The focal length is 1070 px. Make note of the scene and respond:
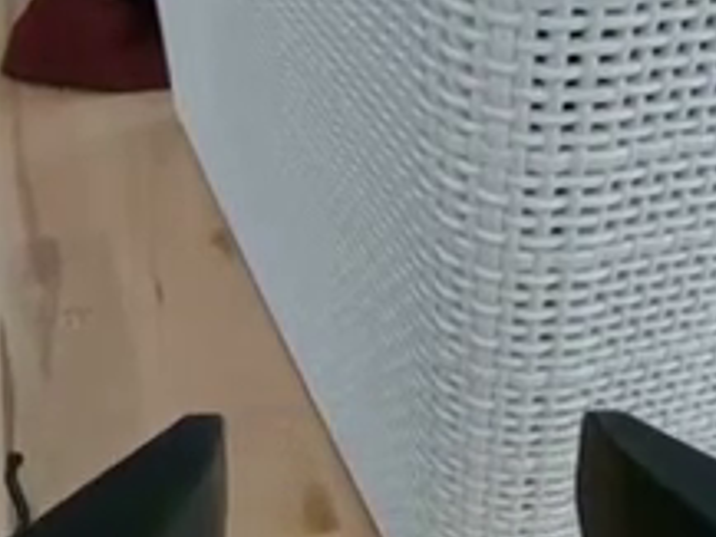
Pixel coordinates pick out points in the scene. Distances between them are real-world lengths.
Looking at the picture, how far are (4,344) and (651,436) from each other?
0.962 ft

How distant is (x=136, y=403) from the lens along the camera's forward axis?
0.330 meters

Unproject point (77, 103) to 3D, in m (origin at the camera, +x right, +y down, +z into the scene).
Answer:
(-0.134, -0.078, 0.508)

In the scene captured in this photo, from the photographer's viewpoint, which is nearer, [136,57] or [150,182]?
[150,182]

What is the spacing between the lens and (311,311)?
30.4 centimetres

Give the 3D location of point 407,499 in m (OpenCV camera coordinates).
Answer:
(0.011, 0.054, 0.249)

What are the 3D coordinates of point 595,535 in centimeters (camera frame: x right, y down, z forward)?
(2.2, 2.5, 10.1)

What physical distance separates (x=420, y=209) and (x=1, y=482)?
0.564 feet

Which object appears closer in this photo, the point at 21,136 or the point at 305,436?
the point at 305,436

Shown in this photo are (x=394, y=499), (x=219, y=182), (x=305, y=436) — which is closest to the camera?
(x=394, y=499)

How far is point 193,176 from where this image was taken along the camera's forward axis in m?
0.451

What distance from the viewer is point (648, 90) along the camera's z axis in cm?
16.8

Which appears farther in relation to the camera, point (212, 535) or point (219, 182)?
point (219, 182)

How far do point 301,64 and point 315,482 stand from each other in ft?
0.396

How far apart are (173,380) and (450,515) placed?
14.1cm

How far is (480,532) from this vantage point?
8.77 inches

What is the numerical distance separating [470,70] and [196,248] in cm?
25.3

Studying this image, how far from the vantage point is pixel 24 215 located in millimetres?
425

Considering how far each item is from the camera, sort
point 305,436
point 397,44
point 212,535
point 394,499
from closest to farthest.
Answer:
point 212,535, point 397,44, point 394,499, point 305,436

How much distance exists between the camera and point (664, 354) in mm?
204

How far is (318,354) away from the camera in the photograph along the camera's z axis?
0.308 m

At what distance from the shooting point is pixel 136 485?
0.086m

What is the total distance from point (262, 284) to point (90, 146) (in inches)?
5.70
